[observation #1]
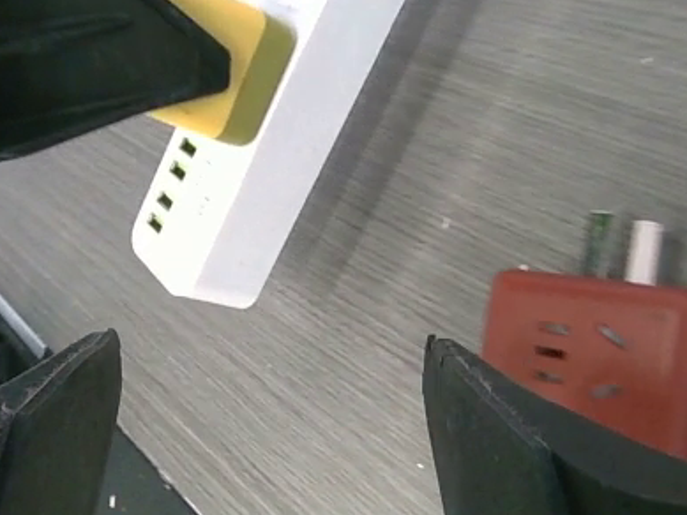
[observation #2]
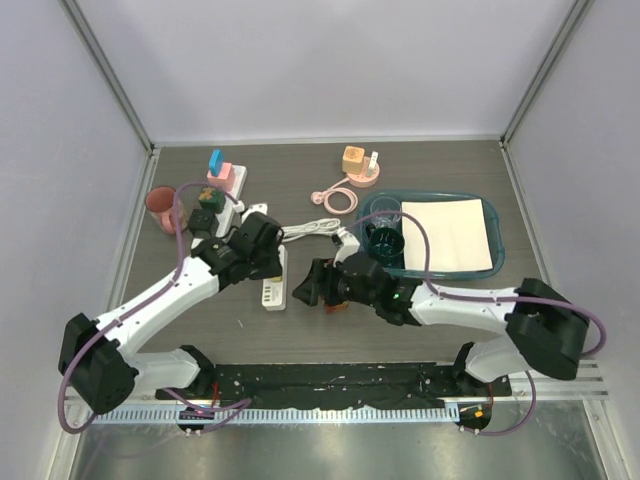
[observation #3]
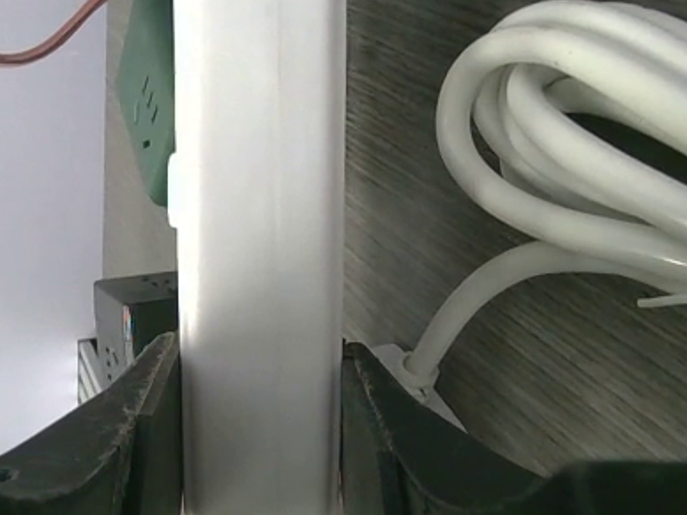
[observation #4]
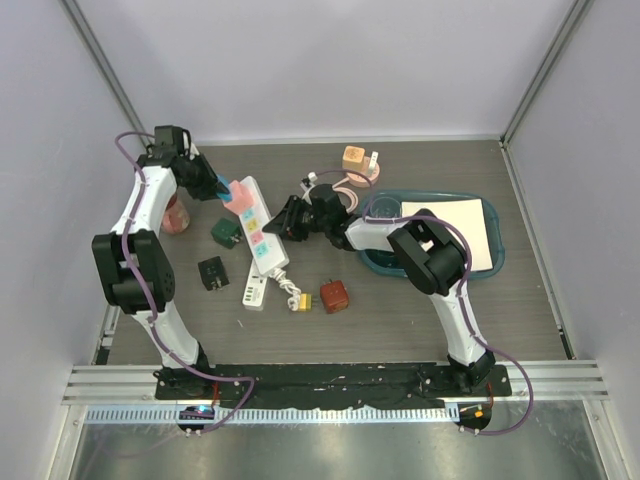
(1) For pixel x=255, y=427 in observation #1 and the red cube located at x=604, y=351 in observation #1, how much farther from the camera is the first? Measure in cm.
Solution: 13.3 cm
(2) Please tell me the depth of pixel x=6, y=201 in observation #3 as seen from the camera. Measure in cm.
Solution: 54.5 cm
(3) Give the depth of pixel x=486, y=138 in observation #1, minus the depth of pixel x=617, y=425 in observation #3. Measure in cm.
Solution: 10.8 cm
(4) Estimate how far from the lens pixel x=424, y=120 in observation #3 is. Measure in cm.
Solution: 19.6 cm
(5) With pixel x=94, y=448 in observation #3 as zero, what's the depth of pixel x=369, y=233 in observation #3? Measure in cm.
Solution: 14.3 cm
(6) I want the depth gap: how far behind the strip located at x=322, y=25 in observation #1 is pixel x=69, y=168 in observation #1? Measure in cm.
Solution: 19.8 cm
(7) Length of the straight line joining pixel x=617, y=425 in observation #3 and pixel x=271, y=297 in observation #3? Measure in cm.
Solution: 8.4 cm
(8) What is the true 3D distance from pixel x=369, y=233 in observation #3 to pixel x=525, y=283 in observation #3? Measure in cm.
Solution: 6.5 cm
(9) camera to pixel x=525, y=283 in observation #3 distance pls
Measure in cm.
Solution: 17.1 cm
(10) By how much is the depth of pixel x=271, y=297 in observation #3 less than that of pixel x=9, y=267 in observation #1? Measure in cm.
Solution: 32.1 cm
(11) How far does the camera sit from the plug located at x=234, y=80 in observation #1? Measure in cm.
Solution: 20.4 cm
